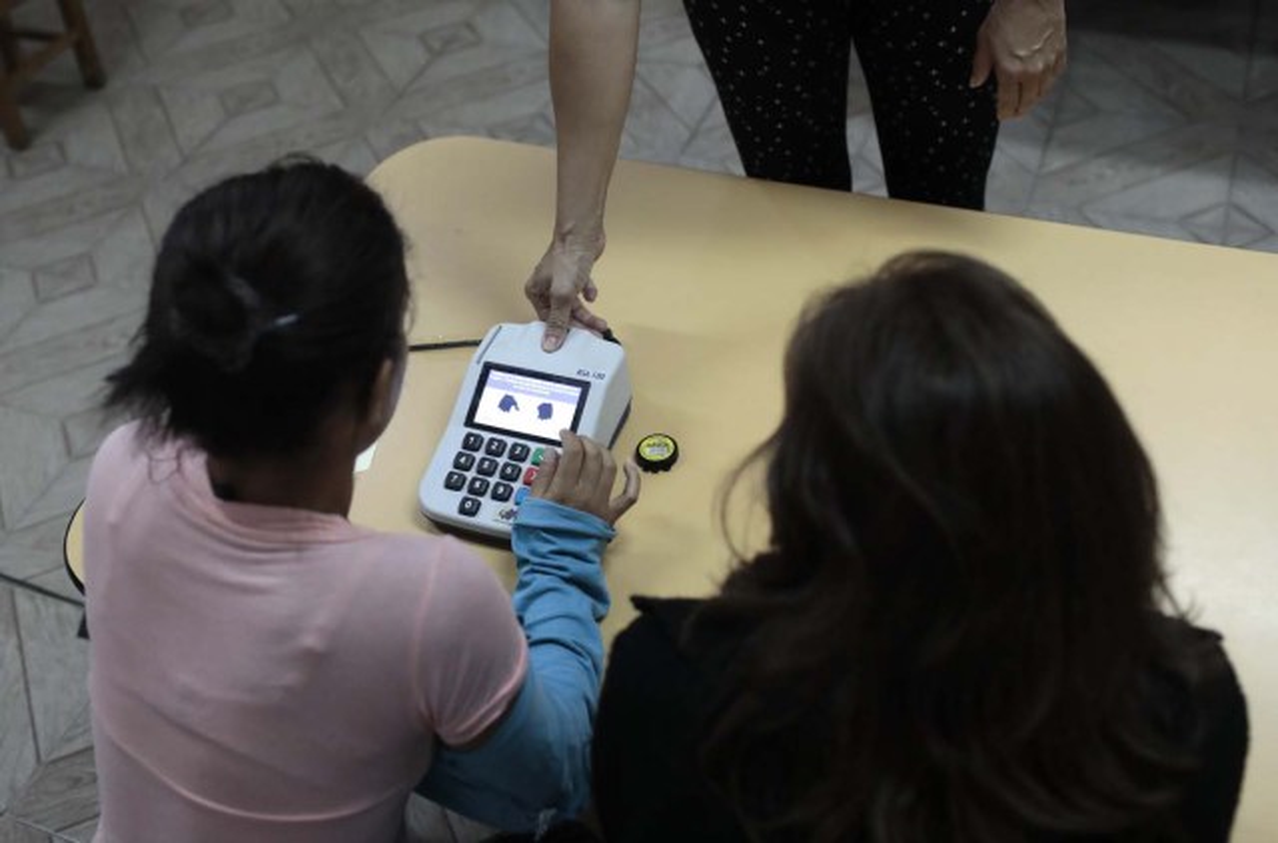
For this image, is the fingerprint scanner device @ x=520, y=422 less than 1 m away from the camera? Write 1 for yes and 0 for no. 0
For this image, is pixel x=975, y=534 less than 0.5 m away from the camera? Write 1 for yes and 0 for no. 0
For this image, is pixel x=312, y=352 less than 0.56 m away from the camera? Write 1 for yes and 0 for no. 0
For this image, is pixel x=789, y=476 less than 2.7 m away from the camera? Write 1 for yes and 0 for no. 1
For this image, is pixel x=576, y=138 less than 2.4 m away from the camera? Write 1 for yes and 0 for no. 1
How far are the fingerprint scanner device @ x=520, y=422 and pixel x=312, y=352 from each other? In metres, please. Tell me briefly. The estimated distance from pixel x=312, y=352 to the fingerprint scanner device @ x=520, y=422 is 0.375 m.
